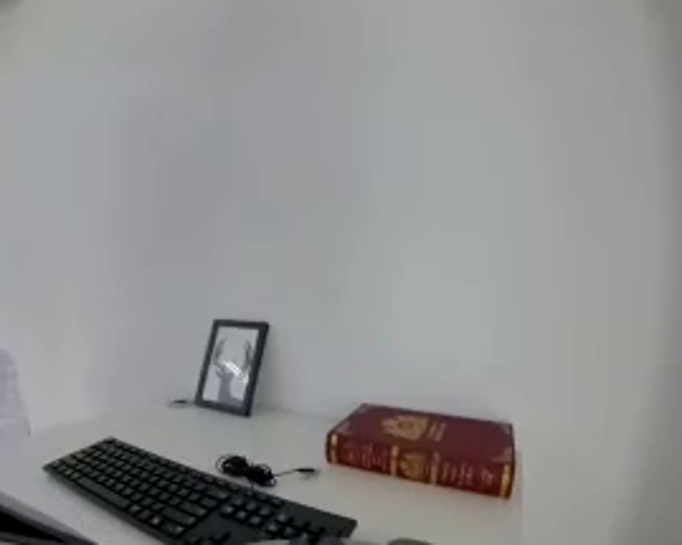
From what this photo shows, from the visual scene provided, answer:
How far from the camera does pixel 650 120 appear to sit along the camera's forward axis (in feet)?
1.695

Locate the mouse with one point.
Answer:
(417,543)

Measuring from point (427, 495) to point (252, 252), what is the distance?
601mm

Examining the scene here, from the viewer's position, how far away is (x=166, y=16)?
1.004 metres

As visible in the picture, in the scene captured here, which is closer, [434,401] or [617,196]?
[617,196]

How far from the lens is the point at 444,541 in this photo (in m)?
0.335

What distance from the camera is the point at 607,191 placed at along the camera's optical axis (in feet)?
1.789

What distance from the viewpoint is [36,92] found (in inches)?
54.32

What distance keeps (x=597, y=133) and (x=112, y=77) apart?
1.317 meters

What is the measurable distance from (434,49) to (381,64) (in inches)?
4.04

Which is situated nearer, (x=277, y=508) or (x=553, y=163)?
(x=277, y=508)

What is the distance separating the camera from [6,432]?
4.389ft

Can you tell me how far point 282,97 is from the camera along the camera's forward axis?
813 millimetres

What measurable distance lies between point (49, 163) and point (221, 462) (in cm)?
142.4

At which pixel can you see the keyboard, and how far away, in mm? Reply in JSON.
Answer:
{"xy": [188, 495], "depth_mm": 380}

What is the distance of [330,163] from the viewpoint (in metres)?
0.758

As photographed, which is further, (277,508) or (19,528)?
(277,508)

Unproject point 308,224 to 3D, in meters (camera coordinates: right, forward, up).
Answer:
(-0.065, 0.774, 0.097)

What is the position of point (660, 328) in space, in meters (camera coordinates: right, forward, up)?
(0.491, 0.494, -0.063)
